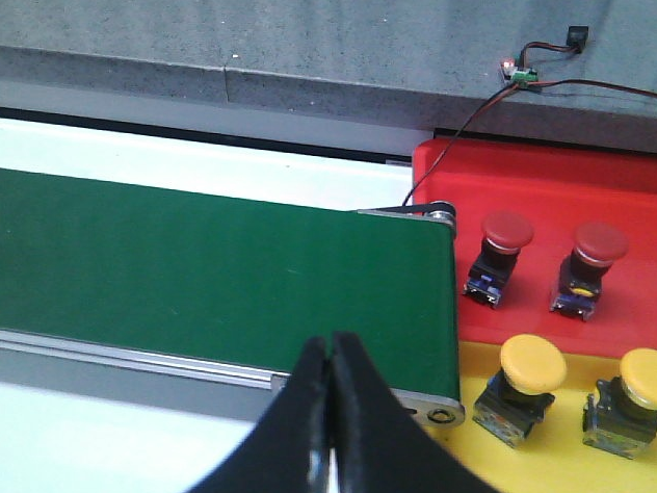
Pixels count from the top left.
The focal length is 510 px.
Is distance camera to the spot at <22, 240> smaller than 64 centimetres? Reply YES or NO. YES.
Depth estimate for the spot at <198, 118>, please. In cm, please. Roughly 57.2 centimetres.
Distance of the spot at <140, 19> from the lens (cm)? Roughly 58.6 centimetres.
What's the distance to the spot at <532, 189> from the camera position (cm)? Roughly 53.7 centimetres.
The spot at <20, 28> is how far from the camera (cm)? Roughly 55.8 centimetres.
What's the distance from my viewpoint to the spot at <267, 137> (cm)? Roughly 58.0 centimetres.
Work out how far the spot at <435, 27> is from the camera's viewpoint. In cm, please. Roughly 59.7 centimetres.
